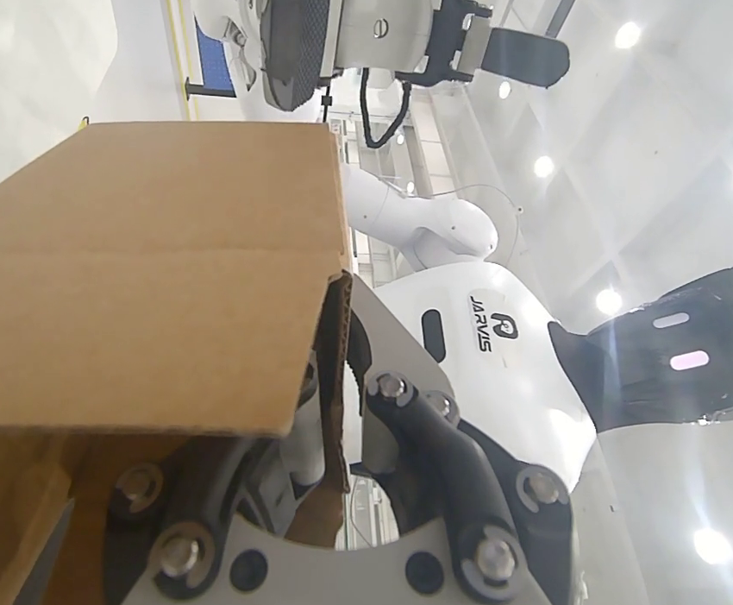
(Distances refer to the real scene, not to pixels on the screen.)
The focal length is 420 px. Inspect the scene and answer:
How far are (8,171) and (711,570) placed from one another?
5039 millimetres

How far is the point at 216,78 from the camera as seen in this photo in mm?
3021

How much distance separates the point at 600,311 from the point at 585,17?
3528mm

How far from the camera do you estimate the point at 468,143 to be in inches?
248.37

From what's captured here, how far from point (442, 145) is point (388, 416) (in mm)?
7127

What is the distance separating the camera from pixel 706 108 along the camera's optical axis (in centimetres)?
383.0

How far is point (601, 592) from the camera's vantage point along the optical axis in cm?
414.8

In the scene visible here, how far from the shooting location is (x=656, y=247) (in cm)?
426.7

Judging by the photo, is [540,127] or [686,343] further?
[540,127]

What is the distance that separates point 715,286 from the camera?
0.487m

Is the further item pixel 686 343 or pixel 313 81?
pixel 686 343

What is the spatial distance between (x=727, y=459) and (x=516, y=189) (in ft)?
12.472

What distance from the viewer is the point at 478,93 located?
6364mm

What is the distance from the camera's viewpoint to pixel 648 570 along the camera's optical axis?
388.9 cm

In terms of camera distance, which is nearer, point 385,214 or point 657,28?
point 385,214

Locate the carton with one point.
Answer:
(97, 299)

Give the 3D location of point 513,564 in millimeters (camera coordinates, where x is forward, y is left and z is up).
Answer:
(59, -20, -36)

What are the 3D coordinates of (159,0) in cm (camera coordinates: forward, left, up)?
(235.4, 130.2, 190.3)
